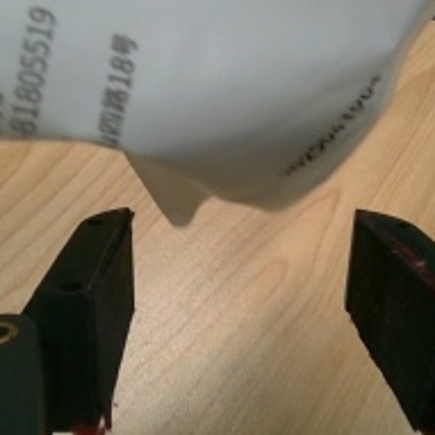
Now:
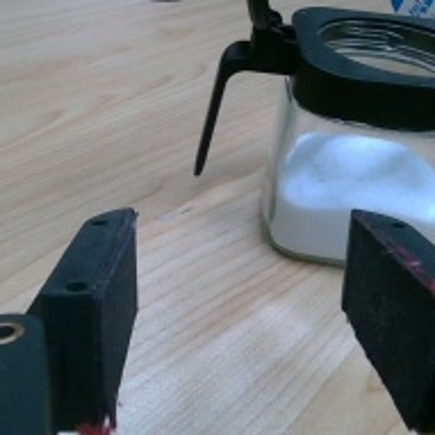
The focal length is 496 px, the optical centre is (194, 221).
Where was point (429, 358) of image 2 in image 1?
on the gripper
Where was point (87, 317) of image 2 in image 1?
on the gripper
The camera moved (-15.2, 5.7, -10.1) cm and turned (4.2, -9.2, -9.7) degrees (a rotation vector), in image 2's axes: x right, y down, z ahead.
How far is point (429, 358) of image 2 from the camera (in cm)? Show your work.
In image 1: it moves with the camera, so can't triangulate
Depth ≈ 7.2 cm
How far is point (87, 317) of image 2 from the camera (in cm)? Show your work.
In image 1: it moves with the camera, so can't triangulate
Depth ≈ 7.2 cm
